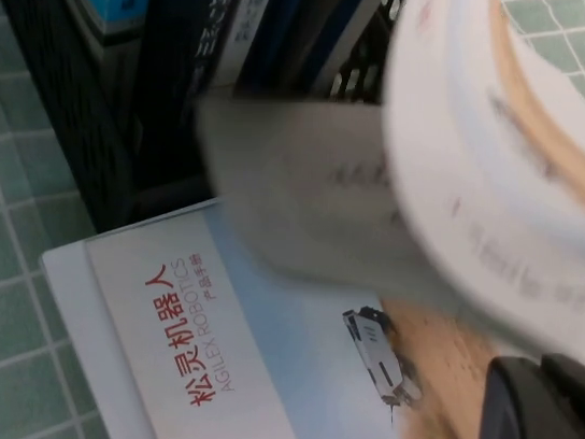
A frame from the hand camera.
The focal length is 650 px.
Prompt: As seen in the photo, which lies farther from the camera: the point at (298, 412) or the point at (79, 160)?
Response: the point at (79, 160)

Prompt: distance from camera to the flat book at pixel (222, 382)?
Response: ~29.5cm

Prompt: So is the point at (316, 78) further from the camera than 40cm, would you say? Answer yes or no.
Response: no

